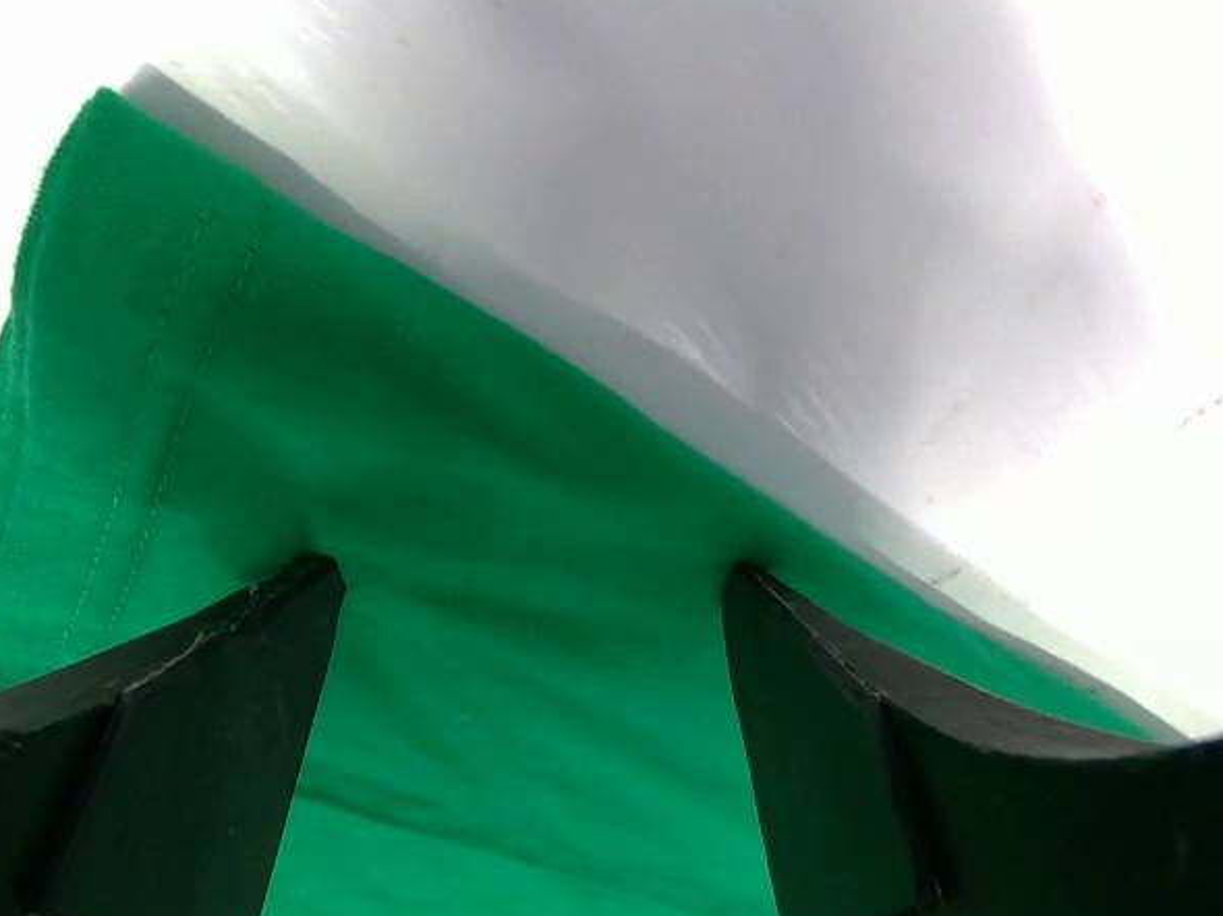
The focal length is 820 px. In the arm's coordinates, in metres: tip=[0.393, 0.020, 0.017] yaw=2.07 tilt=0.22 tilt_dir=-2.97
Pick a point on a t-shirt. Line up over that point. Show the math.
T-shirt: at (519, 660)
Spot straight below the gripper: (526, 573)
Gap right in the picture ≈ -0.002 m
Gap up in the picture ≈ -0.023 m
Picture right, in the arm's axes = (cos(yaw), sin(yaw)) = (cos(2.07), sin(2.07)) = (-0.479, 0.878)
Picture up, in the arm's axes = (-sin(yaw), cos(yaw)) = (-0.878, -0.479)
Move = gap right × picture right + gap up × picture up = -0.002 × (-0.479, 0.878) + (-0.023) × (-0.878, -0.479) = (0.021, 0.009) m
Goal = tip + move = (0.393, 0.020) + (0.021, 0.009) = (0.414, 0.029) m
Distance to move = √(0.021² + 0.009²) = 0.023 m
Already lined up (within 0.02 m)? 0.023 ≥ 0.02, so no
